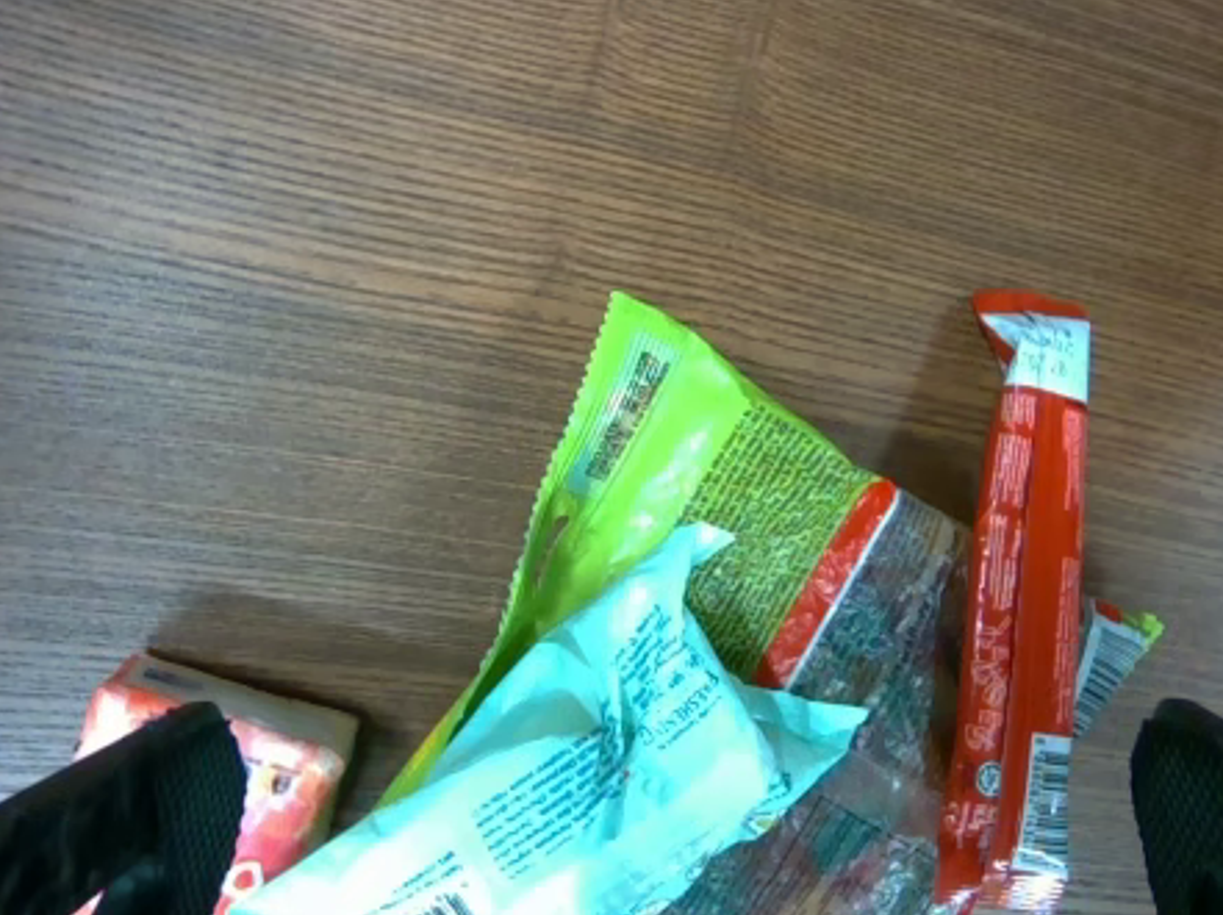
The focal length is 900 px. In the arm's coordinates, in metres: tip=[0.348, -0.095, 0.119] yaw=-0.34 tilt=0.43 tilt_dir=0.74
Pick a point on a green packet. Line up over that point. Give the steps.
Green packet: at (680, 450)
Where the gripper would land: (581, 538)
Error right in the image ≈ 0.022 m
Error up in the image ≈ 0.021 m
Image right, in the arm's axes = (cos(yaw), sin(yaw)) = (cos(-0.34), sin(-0.34)) = (0.943, -0.333)
Image up, in the arm's axes = (-sin(yaw), cos(yaw)) = (0.333, 0.943)
Move = error right × image right + error up × image up = 0.022 × (0.943, -0.333) + 0.021 × (0.333, 0.943) = (0.028, 0.012) m
Goal = tip + move = (0.348, -0.095) + (0.028, 0.012) = (0.376, -0.083) m
Distance to move = √(0.028² + 0.012²) = 0.030 m
Lined up already (within 0.02 m)? 0.030 ≥ 0.02, so no
